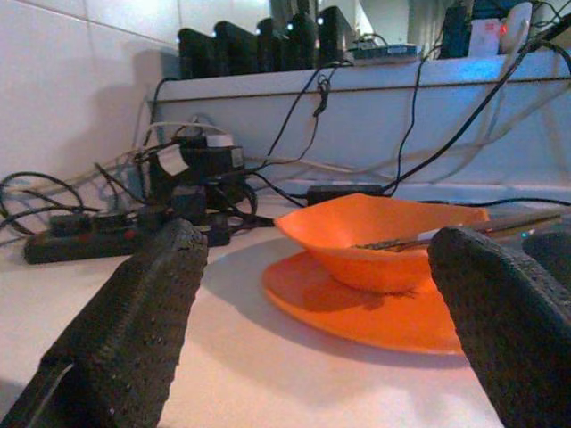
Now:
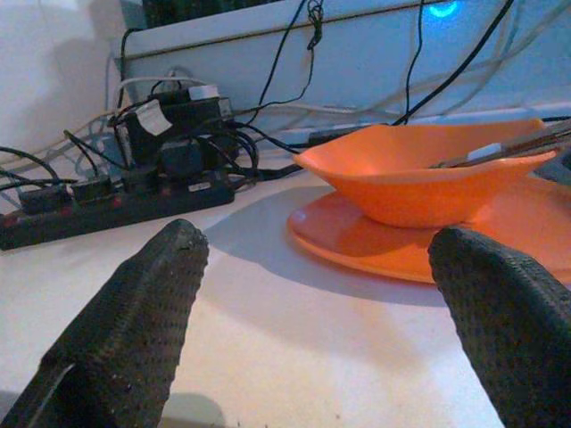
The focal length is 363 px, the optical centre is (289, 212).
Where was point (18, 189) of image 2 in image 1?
[49, 212]
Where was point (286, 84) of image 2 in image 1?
[294, 140]
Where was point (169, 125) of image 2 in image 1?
[186, 167]
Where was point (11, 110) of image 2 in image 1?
[54, 142]
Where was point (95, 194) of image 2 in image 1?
[111, 225]
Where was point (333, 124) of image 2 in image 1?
[333, 179]
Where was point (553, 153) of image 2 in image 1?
hidden
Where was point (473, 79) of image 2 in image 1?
[459, 156]
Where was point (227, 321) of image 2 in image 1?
[198, 352]
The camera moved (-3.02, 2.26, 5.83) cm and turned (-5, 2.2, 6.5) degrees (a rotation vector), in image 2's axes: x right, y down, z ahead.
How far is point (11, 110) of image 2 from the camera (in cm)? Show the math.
Match in image 1: (54, 142)
Lens distortion: small
Without the rotation = (54, 142) rotated by (5, -2.2, -6.5) degrees = (21, 136)
Parallax in y = 136 − 110 = 26 px
Pixels from centre = 136 − 212 = -76 px
Depth = (focal length × move down − pixels from centre × move ahead) / parallax = (363 × 2.26 − (-76) × 5.83) / 26 = (820.38 − (-443.08)) / 26 = 1263.46 / 26 = 48.6 cm
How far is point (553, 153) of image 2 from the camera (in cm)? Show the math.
Match in image 1: hidden, so can't triangulate
Depth ≈ 21.3 cm
